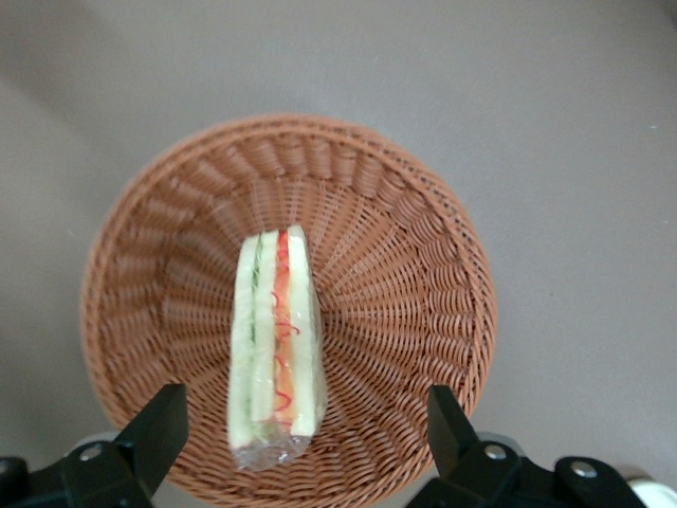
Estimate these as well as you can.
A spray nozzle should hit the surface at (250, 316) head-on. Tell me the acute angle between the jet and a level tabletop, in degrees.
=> roughly 52 degrees
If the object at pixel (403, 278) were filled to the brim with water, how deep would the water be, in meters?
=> roughly 0.044 metres
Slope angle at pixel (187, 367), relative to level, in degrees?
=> roughly 5 degrees
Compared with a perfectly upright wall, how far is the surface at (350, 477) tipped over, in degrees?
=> roughly 43 degrees
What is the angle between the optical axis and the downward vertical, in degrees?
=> roughly 5 degrees
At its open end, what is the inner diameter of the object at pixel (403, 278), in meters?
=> roughly 0.272 metres
